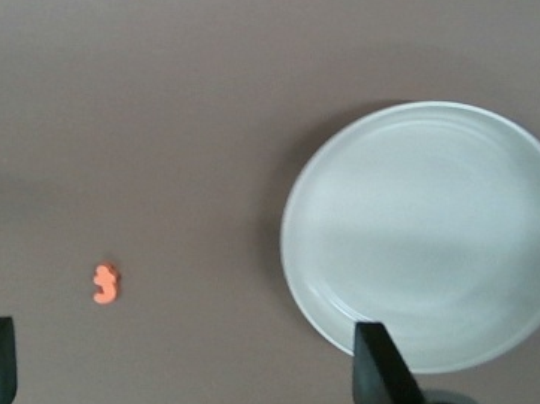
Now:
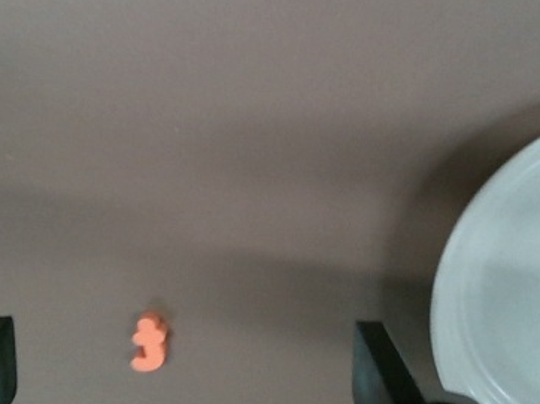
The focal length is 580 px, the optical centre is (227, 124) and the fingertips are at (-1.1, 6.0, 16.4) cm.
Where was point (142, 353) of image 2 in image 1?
[101, 290]
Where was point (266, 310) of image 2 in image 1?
[183, 256]
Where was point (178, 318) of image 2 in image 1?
[124, 265]
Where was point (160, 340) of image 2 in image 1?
[112, 281]
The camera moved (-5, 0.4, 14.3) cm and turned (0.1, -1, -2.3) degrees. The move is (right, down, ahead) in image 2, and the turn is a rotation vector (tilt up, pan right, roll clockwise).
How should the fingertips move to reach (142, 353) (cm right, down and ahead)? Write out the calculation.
Same point in image 1: (101, 290)
Lens distortion: small
With the camera's turn undone = (101, 290) rotated by (-0.1, 1, 2.3) degrees = (105, 286)
Parallax in y = 286 - 353 = -67 px
Pixels from centre = 286 - 124 = 162 px
Depth = (focal length * move down - pixels from centre * move ahead) / parallax = (580 * 0.4 - 162 * 14.3) / (-67) = (232 - 2316.6) / (-67) = -2084.6 / (-67) = 31.1 cm
Right of the camera = (x - centre x) * depth / focal length = (142 - 227) * 31.1 / 580 = -4.6 cm
Down from the camera = (y - centre y) * depth / focal length = (353 - 124) * 31.1 / 580 = 12.3 cm
Offset = (right, down, depth) - fingertips = (-4.6, 12.3, 31.1) - (-1.1, 6.0, 16.4) = (-3.5, 6.3, 14.7) cm
Is that point where the fingertips would close? no
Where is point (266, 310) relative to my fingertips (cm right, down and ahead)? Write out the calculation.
Same point in image 1: (183, 256)
Lens distortion: small
With the camera's turn undone = (183, 256) rotated by (-0.1, 1, 2.3) degrees = (188, 255)
Parallax in x = 188 - 266 = -78 px
Pixels from centre = 188 - 227 = -39 px
Depth = (focal length * move right - pixels from centre * move ahead) / parallax = (580 * (-5) - (-39) * 14.3) / (-78) = (-2900 - (-557.7)) / (-78) = -2342.3 / (-78) = 30.0 cm
Right of the camera = (x - centre x) * depth / focal length = (266 - 227) * 30.0 / 580 = 2.0 cm
Down from the camera = (y - centre y) * depth / focal length = (310 - 124) * 30.0 / 580 = 9.6 cm
Offset = (right, down, depth) - fingertips = (2.0, 9.6, 30.0) - (-1.1, 6.0, 16.4) = (3.1, 3.6, 13.6) cm
Is that point where the fingertips would close? no
